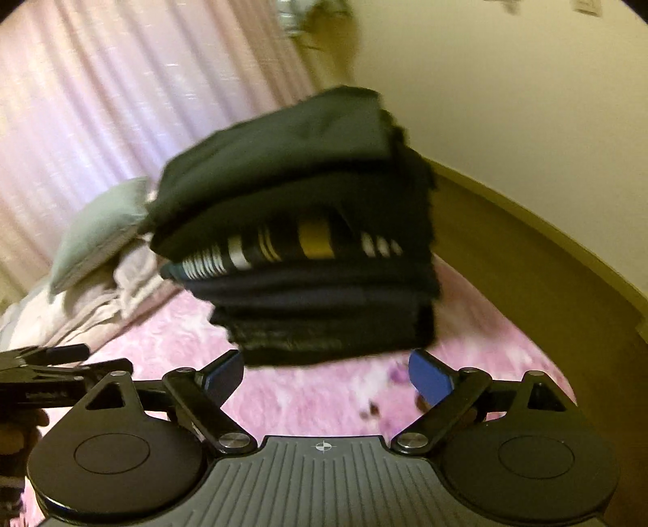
What's the as-the-crow-flies distance from the surface at (338, 23) to the surface at (440, 118)? (in cm) Reply in plain English.
It's about 99.3 cm.
Note to self: check how much farther the surface at (338, 23) is from the camera than the surface at (160, 291). (in cm) Reply in plain English.
Just about 73.1 cm.
What's the z-distance of the surface at (257, 357) from the camera? (in cm) Reply in plain English.
It's roughly 52.4 cm from the lens.
What is the depth separation between the surface at (139, 178) and the surface at (440, 118), the farther of the two? (in cm) Reply in plain English.
49.2 cm.
How far is the surface at (494, 65) from where the picture was taken? (in cm) Reply in plain English.
Looks like 85.0 cm.
